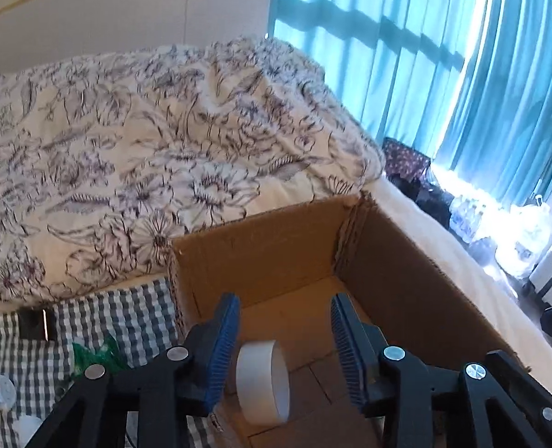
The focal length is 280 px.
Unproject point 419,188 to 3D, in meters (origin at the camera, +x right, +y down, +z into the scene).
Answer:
(0.874, -0.218, 1.571)

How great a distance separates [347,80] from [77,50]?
1266 millimetres

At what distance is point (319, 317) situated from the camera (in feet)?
1.167

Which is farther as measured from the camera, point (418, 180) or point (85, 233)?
point (418, 180)

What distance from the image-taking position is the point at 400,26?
1.181 metres

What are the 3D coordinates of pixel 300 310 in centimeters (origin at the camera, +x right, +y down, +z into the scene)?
(3.2, 11.4, 36.2)

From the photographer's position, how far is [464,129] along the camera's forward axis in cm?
174.4

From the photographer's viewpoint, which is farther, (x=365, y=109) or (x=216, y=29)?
(x=365, y=109)

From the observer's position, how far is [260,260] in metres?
0.311

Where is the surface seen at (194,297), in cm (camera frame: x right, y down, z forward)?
(-8.9, 8.1, 29.7)

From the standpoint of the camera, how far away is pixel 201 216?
1.330 ft

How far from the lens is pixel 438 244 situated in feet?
1.580

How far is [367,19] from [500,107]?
1.186 metres

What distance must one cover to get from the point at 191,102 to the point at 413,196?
58.28 inches

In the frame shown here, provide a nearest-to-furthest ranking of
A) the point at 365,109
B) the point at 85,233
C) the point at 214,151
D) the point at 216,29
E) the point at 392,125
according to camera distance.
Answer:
1. the point at 85,233
2. the point at 214,151
3. the point at 216,29
4. the point at 365,109
5. the point at 392,125

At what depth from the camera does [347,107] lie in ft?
4.703

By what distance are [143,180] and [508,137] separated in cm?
216.2

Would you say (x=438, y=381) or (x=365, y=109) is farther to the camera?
(x=365, y=109)

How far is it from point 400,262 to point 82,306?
1.401 ft

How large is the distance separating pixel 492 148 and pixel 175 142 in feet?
6.919

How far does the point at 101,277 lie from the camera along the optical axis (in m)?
0.351

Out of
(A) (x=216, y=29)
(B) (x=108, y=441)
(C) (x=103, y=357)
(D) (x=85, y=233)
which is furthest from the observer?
(A) (x=216, y=29)

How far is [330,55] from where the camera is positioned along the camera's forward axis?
1.204 meters
